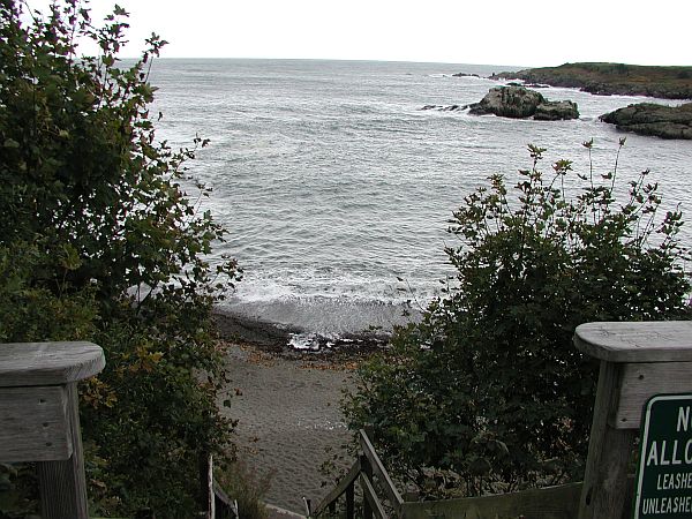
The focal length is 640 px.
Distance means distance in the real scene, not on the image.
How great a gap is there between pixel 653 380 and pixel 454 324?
4.27m

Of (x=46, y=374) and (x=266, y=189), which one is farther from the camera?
(x=266, y=189)

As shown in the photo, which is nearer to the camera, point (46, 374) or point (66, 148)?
point (46, 374)

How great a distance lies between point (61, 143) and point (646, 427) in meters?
5.15

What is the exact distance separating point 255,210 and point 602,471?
31.2 m

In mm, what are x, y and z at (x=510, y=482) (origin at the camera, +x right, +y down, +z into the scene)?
(1408, 1912, 5457)

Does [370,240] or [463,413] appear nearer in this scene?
[463,413]

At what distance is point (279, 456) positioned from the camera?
11219 mm

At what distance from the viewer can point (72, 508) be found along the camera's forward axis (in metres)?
1.94

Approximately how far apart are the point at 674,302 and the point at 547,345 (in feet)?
3.76

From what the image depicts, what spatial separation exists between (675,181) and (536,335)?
4055 cm

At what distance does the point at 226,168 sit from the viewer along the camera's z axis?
42656 mm

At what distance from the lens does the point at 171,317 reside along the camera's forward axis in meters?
5.90

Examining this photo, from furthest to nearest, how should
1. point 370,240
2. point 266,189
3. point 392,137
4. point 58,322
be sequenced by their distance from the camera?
point 392,137 > point 266,189 > point 370,240 > point 58,322

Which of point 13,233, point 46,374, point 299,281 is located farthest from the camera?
point 299,281

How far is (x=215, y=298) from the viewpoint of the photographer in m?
6.67

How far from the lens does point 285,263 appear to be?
80.2 ft

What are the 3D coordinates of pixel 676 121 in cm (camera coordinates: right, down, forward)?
(3599, -1501, 6938)

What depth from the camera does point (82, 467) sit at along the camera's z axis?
1967mm

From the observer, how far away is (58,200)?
5.54 meters

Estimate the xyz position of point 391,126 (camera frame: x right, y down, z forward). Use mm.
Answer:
(5209, -15230, 72812)

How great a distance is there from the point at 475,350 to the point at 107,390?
3.39 metres

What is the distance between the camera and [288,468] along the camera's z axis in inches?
423
